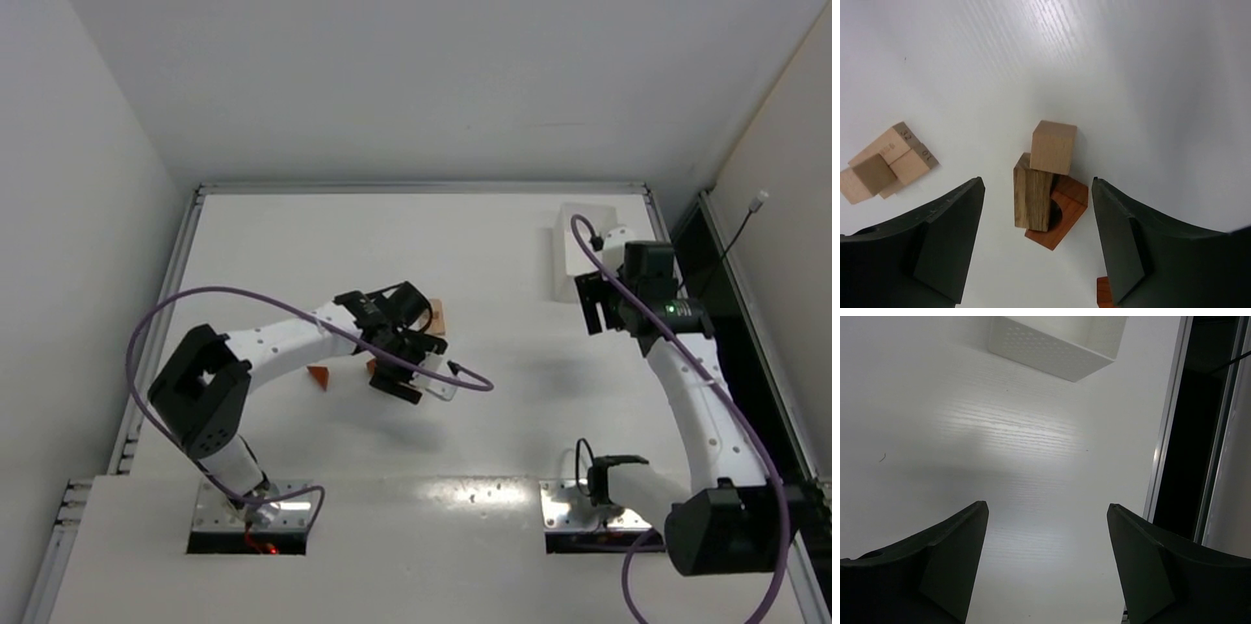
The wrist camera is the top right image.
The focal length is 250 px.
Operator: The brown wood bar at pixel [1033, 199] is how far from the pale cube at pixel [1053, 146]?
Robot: 0.050 metres.
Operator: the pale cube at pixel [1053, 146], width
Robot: 0.030 metres.
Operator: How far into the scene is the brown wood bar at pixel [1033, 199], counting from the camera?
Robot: 0.203 metres.
